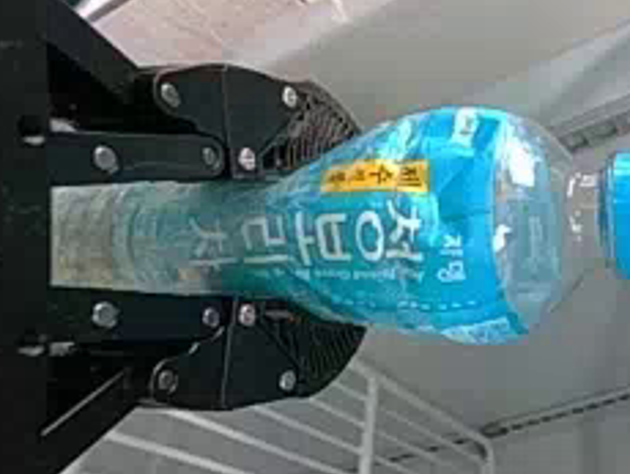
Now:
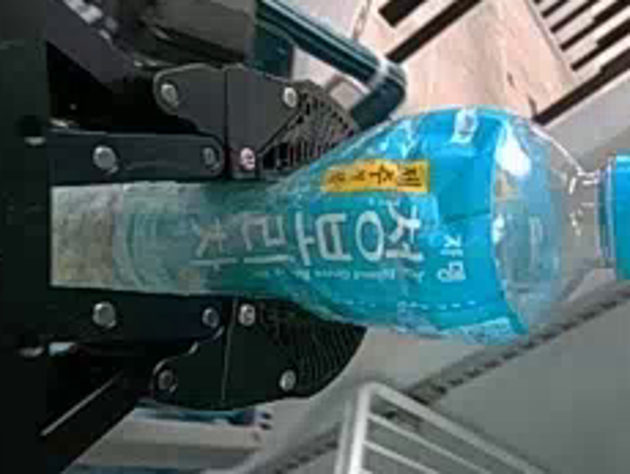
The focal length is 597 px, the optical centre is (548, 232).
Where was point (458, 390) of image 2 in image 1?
hidden
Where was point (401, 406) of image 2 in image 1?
hidden
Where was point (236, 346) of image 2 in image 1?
on the gripper
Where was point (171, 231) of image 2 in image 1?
moved
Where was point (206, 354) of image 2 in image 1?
on the gripper
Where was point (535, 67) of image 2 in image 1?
out of view
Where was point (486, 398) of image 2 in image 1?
hidden
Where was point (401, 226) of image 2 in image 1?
moved
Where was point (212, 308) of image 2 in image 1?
on the gripper
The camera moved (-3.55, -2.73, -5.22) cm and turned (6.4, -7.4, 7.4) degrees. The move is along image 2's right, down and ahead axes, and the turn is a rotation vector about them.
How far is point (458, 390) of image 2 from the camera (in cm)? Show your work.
Match in image 1: hidden, so can't triangulate
Depth by eye ~ 37.9 cm
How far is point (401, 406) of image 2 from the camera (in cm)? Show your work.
Match in image 1: hidden, so can't triangulate
Depth by eye ~ 36.2 cm
